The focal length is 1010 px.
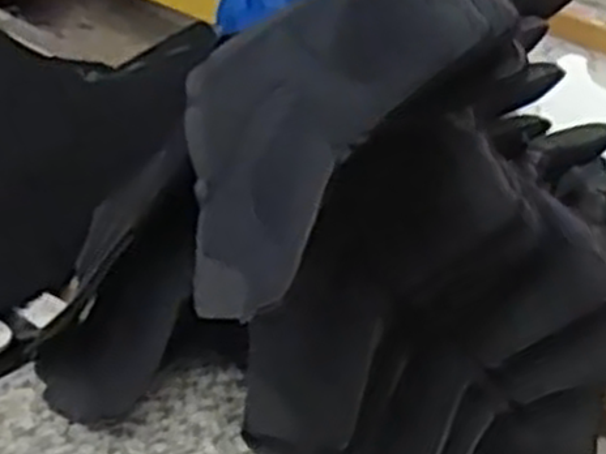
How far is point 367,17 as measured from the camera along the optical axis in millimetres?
545

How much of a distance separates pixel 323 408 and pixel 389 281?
3.20 inches

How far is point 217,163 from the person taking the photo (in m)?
0.585

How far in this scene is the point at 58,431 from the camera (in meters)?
0.640

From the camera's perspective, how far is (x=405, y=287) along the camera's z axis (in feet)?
1.883

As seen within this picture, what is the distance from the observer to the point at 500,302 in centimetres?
56.7

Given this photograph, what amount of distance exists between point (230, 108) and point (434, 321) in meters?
0.168

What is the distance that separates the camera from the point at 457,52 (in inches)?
19.36

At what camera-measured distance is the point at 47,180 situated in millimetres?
745

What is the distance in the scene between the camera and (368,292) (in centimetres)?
58.6

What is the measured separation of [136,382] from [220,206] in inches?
5.04

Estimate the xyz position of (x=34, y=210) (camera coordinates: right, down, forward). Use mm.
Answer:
(-177, -12, 741)

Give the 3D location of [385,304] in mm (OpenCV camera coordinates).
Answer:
(49, 44, 580)

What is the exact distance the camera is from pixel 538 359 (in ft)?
1.864

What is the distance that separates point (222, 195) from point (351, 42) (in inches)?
4.38

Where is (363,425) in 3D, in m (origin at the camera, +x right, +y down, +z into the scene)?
(0.036, 0.112, 0.577)
